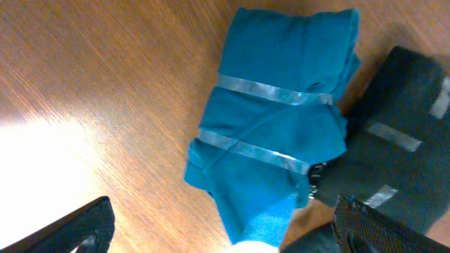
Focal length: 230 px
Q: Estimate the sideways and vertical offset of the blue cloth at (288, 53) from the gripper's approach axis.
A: Right: 5.4 cm / up: 4.3 cm
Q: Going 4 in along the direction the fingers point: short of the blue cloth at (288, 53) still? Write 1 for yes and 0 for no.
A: 1
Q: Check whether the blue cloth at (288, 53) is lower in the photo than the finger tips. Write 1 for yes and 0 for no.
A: 0
